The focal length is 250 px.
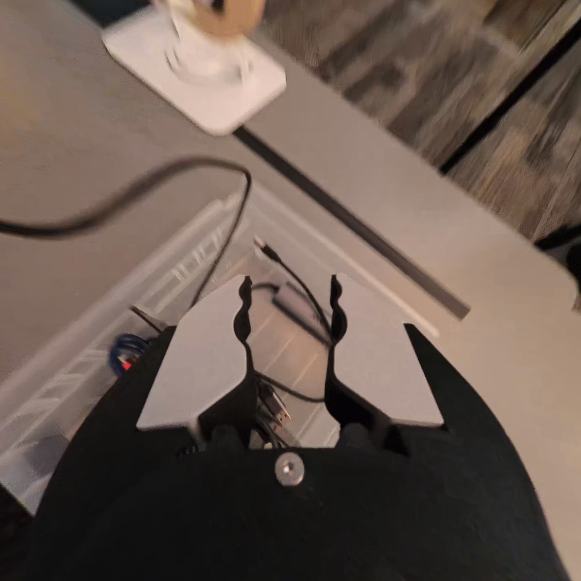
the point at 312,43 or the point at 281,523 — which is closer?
the point at 281,523

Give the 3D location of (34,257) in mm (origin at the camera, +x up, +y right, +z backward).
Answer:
(36, -278, -280)

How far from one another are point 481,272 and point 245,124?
0.39 meters

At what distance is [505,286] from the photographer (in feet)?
1.15

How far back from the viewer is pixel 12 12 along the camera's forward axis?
360 millimetres

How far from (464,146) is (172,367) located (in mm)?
890

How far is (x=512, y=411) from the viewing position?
1.012 ft

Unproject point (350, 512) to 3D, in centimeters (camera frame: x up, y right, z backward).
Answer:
(-3.9, 1.0, -4.4)

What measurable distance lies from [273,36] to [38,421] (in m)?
2.00

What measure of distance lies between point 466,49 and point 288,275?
7.813 feet

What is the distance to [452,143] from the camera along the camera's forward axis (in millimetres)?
1415

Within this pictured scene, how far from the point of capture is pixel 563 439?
1.081ft

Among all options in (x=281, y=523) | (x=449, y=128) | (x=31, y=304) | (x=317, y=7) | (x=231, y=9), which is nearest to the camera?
(x=281, y=523)

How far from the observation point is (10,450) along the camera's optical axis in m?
0.20

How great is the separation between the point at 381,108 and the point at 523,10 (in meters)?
1.70

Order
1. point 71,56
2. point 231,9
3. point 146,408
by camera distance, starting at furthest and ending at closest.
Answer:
point 71,56, point 231,9, point 146,408

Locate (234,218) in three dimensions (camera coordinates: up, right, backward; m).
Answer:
(0.069, -0.053, -0.243)

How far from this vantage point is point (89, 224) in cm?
29.8

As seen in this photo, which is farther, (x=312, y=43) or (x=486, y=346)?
(x=312, y=43)

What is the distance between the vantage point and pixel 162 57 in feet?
1.21

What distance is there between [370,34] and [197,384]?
7.440 feet

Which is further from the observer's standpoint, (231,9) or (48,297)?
(48,297)

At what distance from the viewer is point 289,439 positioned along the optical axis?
0.852 feet
